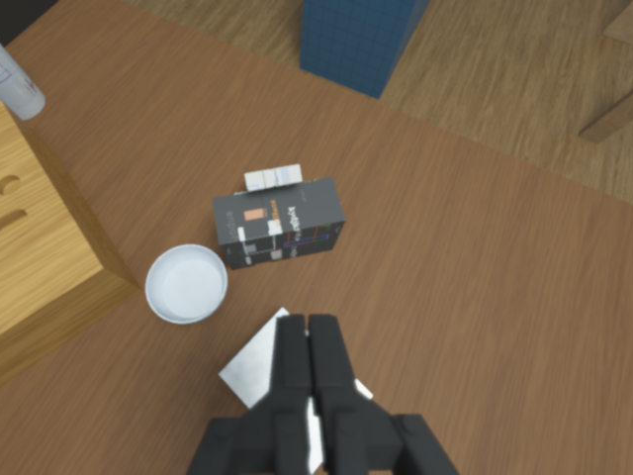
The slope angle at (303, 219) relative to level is 0 degrees.
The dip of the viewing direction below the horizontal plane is 68 degrees.
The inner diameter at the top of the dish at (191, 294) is 6.9 centimetres.
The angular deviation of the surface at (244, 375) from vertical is 90 degrees.
